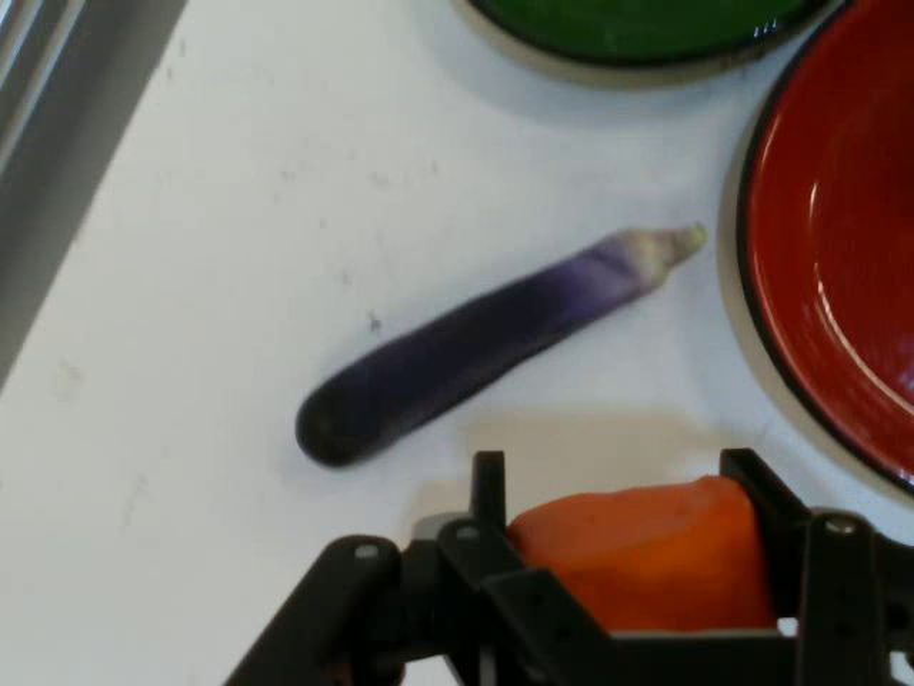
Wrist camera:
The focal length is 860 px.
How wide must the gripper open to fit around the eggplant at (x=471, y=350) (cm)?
Around 3.6 cm, I'd say.
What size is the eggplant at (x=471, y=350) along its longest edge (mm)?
around 191 mm
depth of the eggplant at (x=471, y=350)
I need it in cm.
Somewhere near 37.5 cm.
